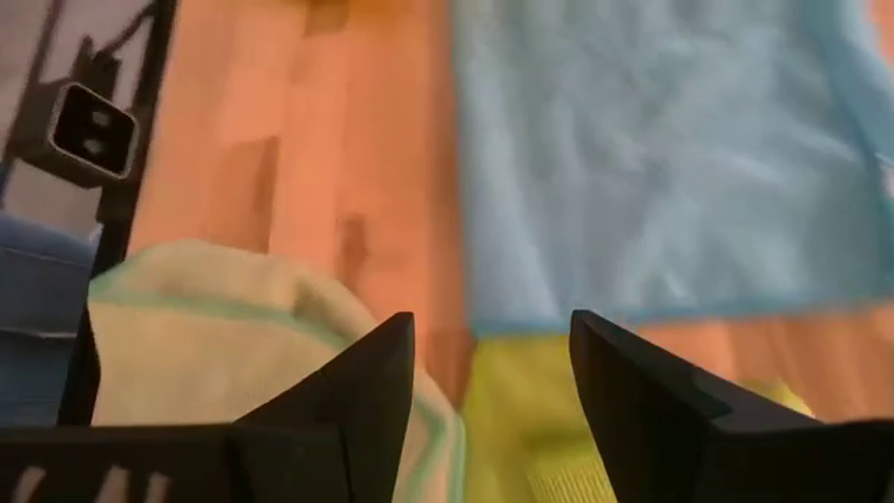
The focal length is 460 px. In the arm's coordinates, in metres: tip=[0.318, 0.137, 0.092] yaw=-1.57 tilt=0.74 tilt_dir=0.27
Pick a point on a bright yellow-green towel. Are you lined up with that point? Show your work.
Bright yellow-green towel: pixel (538, 447)
Spot straight below the gripper: (530, 368)
Error right in the image: about 0.002 m
Error up in the image: about -0.032 m
Image right, in the arm's axes = (cos(yaw), sin(yaw)) = (cos(-1.57), sin(-1.57)) = (0.001, -1.000)
Image up, in the arm's axes = (-sin(yaw), cos(yaw)) = (1.000, 0.001)
Move = error right * image right + error up * image up = 0.002 * (0.001, -1.000) + (-0.032) * (1.000, 0.001) = (-0.032, -0.002) m
Goal = tip + move = (0.318, 0.137) + (-0.032, -0.002) = (0.286, 0.135) m
Distance to move = sqrt((-0.032)^2 + (-0.002)^2) = 0.032 m
Lined up (within 0.02 m)? 0.032 >= 0.02, so no
